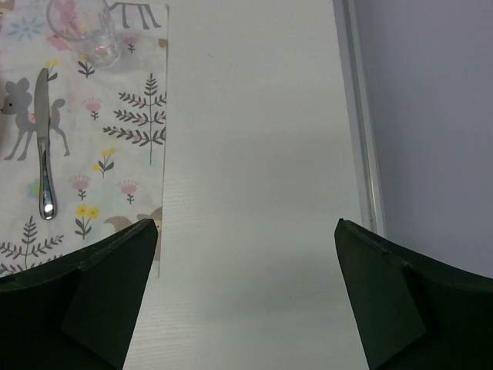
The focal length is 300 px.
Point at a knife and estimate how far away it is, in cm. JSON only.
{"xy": [44, 146], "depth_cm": 35.7}
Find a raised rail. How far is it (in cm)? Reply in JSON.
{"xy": [356, 116], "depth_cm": 41.1}
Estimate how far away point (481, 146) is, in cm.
28.8
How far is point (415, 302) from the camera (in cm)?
7.7
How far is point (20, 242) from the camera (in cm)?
33.7
